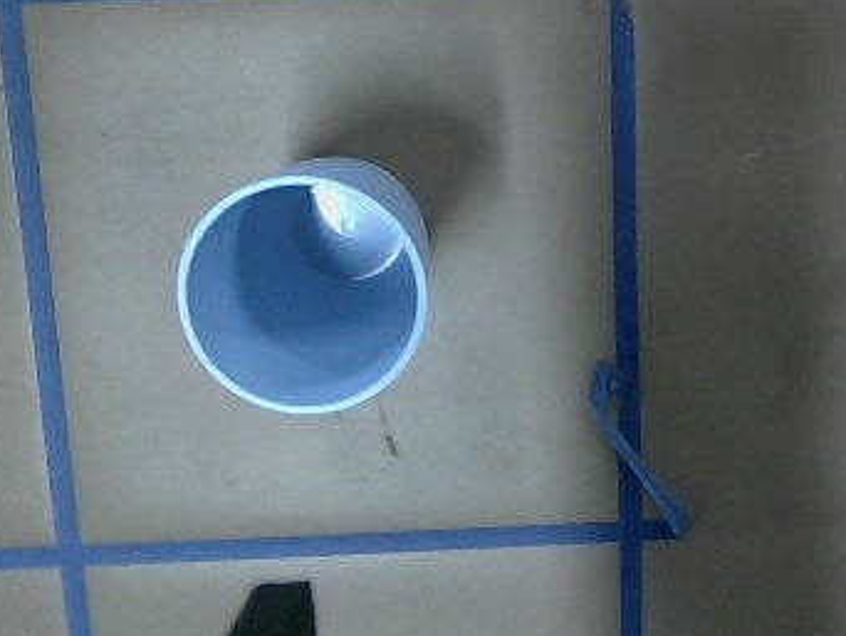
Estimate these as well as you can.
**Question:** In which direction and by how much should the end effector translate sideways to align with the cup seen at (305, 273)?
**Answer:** left by 0.125 m

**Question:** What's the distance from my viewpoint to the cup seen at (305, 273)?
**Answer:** approx. 0.463 m

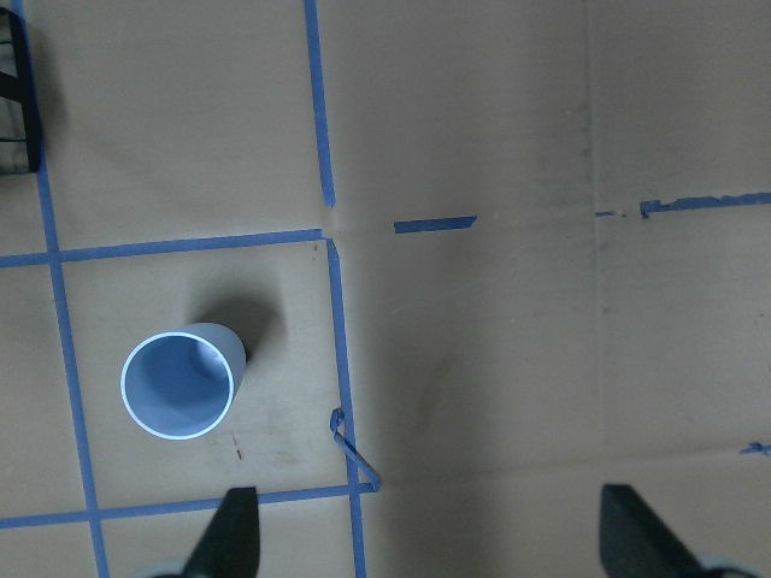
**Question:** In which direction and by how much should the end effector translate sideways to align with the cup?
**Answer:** left by 0.190 m

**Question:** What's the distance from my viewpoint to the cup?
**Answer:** approx. 0.477 m

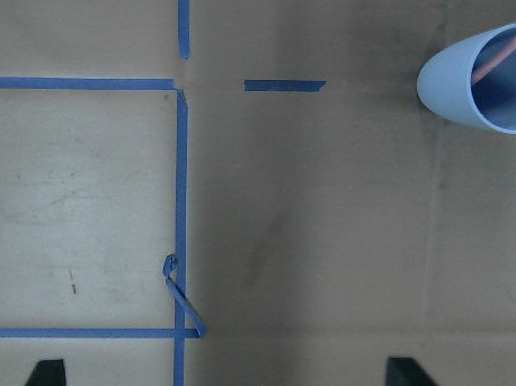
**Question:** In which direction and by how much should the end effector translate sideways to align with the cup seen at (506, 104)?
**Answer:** right by 0.249 m

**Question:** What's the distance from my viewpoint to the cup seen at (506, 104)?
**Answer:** approx. 0.428 m

